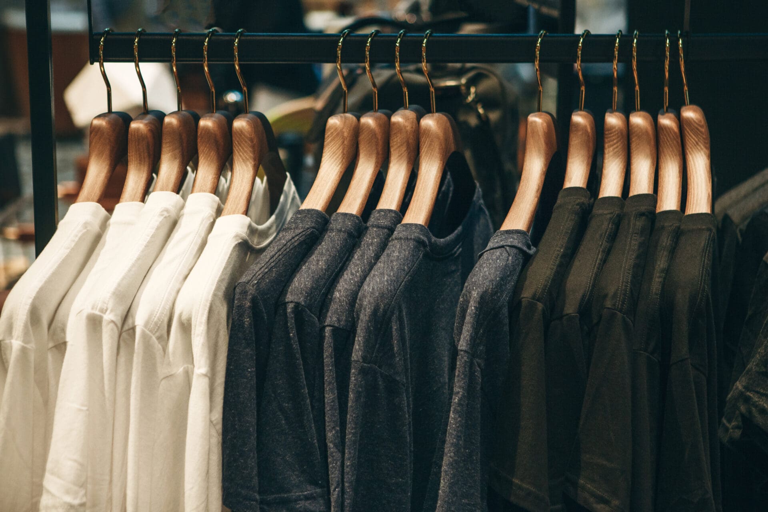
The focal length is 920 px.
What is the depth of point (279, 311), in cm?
66.1
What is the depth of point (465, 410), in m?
0.640
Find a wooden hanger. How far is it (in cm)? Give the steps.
Location: (534, 162)
Endpoints: (523, 229), (546, 33)
Apparent span = sqrt((546 - 523)**2 + (229 - 33)**2) = 197 px
Physical span ~ 16.1 cm
Distance = focal length * physical span / apparent span = 920 * 16.1 / 197 = 75.2 cm
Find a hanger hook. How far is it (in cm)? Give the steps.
Location: (103, 71)
Endpoints: (104, 29), (108, 111)
Apparent span = sqrt((108 - 104)**2 + (111 - 29)**2) = 82 px
Physical span ~ 7.0 cm
Distance = focal length * physical span / apparent span = 920 * 7.0 / 82 = 78.5 cm
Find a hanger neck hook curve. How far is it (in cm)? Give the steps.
Location: (139, 70)
Endpoints: (136, 31), (145, 113)
Apparent span = sqrt((145 - 136)**2 + (113 - 31)**2) = 82 px
Physical span ~ 7.0 cm
Distance = focal length * physical span / apparent span = 920 * 7.0 / 82 = 78.5 cm
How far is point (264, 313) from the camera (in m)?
0.658
